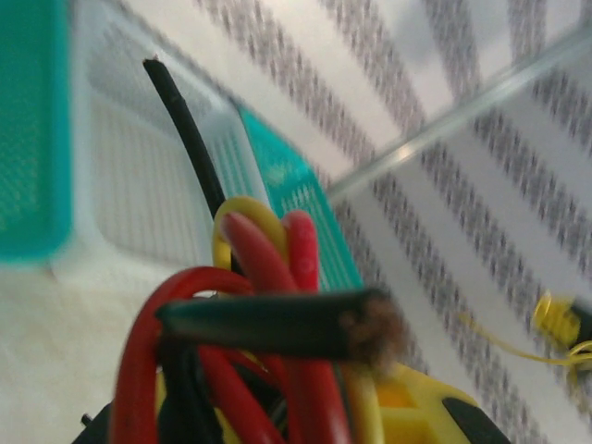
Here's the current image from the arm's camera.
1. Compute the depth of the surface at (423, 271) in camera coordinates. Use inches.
32.2 in.
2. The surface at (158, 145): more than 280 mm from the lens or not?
Yes.
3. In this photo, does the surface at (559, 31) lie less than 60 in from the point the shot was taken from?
Yes.
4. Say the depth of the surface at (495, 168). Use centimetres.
78.8 cm.
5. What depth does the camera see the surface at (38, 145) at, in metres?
0.250 m.
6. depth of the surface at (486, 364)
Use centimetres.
70.9 cm.
